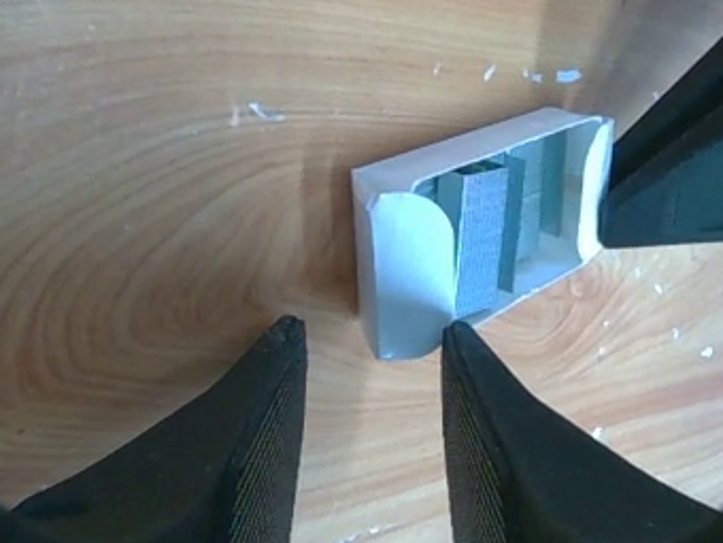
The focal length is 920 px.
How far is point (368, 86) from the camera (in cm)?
15.2
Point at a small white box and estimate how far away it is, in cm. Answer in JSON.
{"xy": [541, 147], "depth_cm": 17.1}
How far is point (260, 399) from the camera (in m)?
0.10
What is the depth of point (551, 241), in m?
0.18
